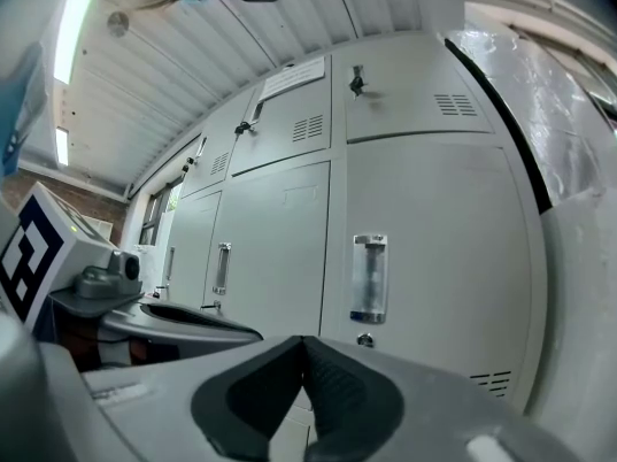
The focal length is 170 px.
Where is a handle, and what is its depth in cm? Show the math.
Pixel: (369, 278)
Opposite edges: (368, 322), (371, 234)
Apparent span = √((371 − 368)² + (322 − 234)²) = 88 px
Physical span ≈ 11.8 cm
Depth = focal length × physical span / apparent span = 170 × 11.8 / 88 = 22.8 cm
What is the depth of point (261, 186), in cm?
34.8
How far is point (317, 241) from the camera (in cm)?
26.6
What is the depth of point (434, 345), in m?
0.168
